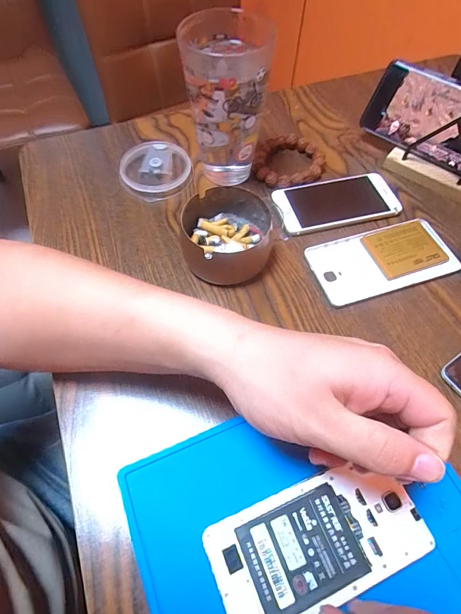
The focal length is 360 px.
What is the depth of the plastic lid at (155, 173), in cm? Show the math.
Edges: (119, 169), (192, 169)
True size ~ 8.5 cm
Apparent size = 192 - 119 = 73 px
Depth = focal length * true size / apparent size = 360 * 8.5 / 73 = 41.9 cm
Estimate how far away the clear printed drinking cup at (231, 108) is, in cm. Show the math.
Edges: (225, 7), (225, 185)
True size ~ 18.7 cm
Apparent size = 185 - 7 = 178 px
Depth = focal length * true size / apparent size = 360 * 18.7 / 178 = 37.8 cm
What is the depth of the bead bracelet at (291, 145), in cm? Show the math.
Edges: (252, 162), (325, 162)
True size ~ 8.6 cm
Apparent size = 325 - 252 = 73 px
Depth = focal length * true size / apparent size = 360 * 8.6 / 73 = 42.4 cm
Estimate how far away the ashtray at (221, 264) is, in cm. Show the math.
Edges: (226, 187), (226, 286)
True size ~ 9.8 cm
Apparent size = 286 - 187 = 99 px
Depth = focal length * true size / apparent size = 360 * 9.8 / 99 = 35.6 cm
